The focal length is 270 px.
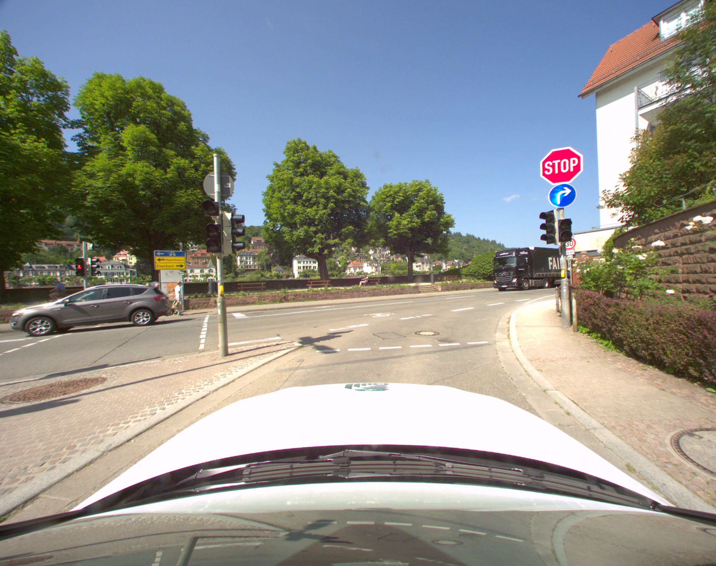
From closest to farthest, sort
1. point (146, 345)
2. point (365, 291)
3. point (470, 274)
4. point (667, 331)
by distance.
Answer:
point (667, 331), point (146, 345), point (365, 291), point (470, 274)

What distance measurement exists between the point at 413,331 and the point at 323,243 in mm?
17870

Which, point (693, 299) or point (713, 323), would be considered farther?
point (693, 299)

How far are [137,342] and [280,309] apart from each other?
8.95 meters

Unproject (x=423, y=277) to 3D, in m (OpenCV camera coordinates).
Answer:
(8.31, -0.57, 36.59)

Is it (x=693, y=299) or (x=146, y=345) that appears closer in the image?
(x=693, y=299)

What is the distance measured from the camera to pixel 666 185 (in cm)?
617

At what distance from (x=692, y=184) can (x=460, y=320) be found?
6337 millimetres

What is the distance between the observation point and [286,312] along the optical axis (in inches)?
542

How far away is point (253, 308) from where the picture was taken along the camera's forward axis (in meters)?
16.3

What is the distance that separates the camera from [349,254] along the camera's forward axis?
25.8 metres

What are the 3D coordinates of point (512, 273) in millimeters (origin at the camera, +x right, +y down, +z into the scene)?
(13564, -738, 24284)

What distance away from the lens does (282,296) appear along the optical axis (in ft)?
62.7

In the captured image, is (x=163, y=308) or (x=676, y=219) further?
(x=163, y=308)

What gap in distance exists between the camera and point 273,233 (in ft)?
96.6

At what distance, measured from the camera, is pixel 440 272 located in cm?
3599

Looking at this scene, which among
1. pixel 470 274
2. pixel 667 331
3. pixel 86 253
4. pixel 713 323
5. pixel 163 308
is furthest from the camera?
pixel 470 274

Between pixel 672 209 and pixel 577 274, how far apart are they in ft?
14.1

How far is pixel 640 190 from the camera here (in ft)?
21.2

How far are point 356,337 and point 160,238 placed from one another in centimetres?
2474

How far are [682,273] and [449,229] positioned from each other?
89.5 feet

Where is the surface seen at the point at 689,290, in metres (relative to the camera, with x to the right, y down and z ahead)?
(6.19, 0.17, 5.08)

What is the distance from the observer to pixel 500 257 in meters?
25.4
